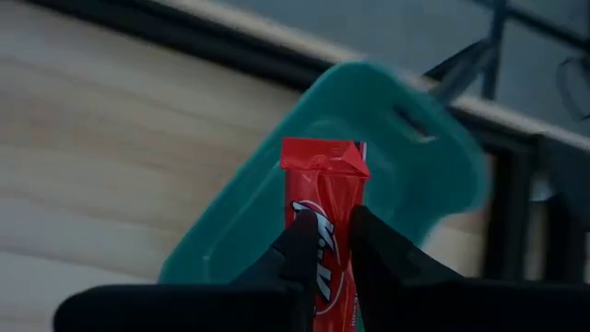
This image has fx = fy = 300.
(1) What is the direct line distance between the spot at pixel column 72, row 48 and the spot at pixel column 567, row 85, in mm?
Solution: 1452 mm or so.
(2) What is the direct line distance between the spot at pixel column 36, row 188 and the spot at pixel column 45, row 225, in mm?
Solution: 21 mm or so.
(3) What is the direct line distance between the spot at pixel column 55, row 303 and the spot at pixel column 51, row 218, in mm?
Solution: 45 mm or so.
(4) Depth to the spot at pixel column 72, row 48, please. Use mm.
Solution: Somewhere near 172 mm.
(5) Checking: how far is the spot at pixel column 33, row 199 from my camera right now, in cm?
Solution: 15.9 cm, roughly.
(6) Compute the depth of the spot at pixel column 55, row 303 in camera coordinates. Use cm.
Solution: Approximately 15.6 cm.
